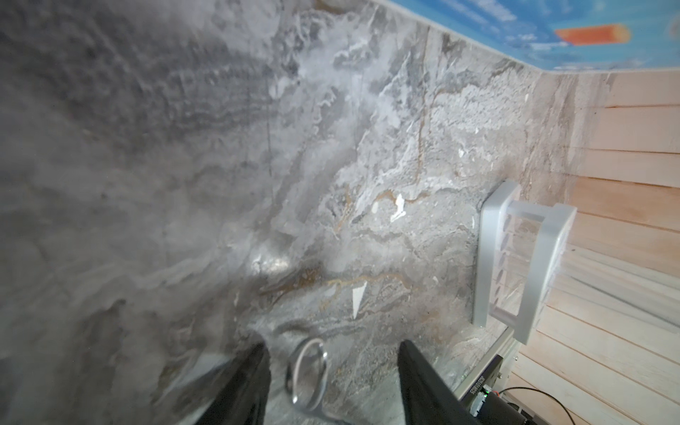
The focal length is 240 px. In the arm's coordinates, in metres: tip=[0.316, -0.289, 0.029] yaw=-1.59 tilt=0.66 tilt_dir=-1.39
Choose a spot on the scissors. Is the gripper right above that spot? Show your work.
Scissors: pixel (308, 362)
Going straight down, the gripper lands at: (306, 328)
Offset right in the image ~ 0.000 m
Offset up in the image ~ -0.020 m
Image right, in the arm's axes = (cos(yaw), sin(yaw)) = (cos(-1.59), sin(-1.59)) = (-0.019, -1.000)
Image up, in the arm's axes = (-sin(yaw), cos(yaw)) = (1.000, -0.019)
Move = offset right * image right + offset up * image up = 0.000 * (-0.019, -1.000) + (-0.020) * (1.000, -0.019) = (-0.020, 0.000) m
Target = tip + move = (0.316, -0.289) + (-0.020, 0.000) = (0.296, -0.289) m
Length of the move = sqrt((-0.020)**2 + 0.000**2) = 0.02000 m
Lined up (within 0.02 m)? 0.02000 >= 0.02, so no
